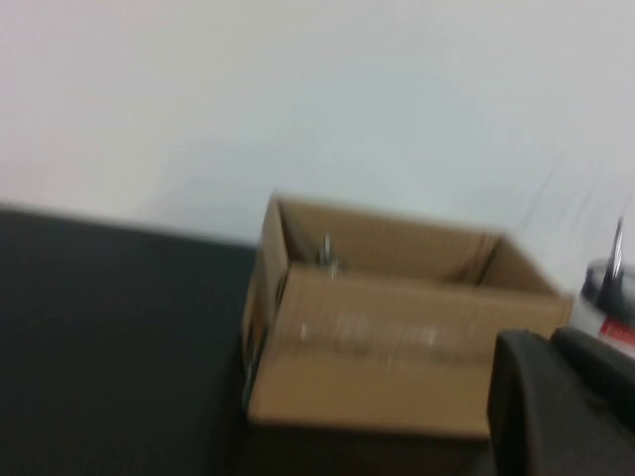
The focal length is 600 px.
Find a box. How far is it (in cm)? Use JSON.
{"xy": [380, 344], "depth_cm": 36.3}
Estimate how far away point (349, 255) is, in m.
0.465
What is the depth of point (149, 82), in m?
0.527
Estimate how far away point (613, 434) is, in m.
0.075
